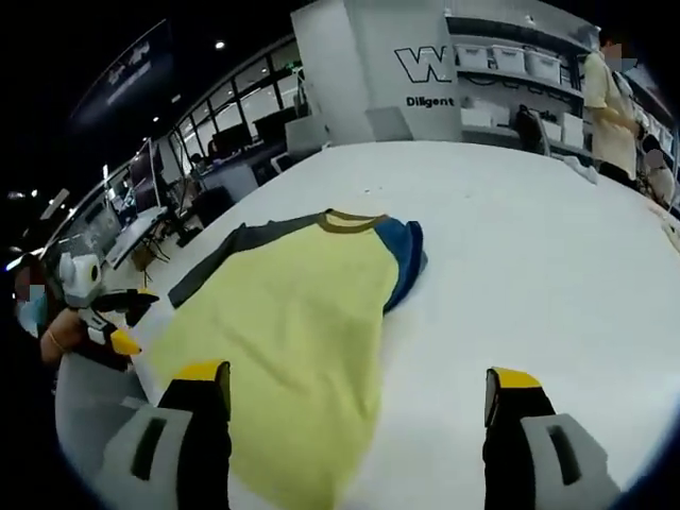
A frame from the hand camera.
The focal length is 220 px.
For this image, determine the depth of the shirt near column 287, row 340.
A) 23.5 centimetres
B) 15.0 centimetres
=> A
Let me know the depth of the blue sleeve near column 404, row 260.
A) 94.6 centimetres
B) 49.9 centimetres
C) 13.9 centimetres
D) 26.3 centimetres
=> D
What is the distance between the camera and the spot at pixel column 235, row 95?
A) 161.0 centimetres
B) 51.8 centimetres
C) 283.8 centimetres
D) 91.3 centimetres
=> C
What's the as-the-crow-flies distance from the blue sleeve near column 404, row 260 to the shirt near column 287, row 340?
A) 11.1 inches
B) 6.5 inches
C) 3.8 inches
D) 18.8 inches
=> B
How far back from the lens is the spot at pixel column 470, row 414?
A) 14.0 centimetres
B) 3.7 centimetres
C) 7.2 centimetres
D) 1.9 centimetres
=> A
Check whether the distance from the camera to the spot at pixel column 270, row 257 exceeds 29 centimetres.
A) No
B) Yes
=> B
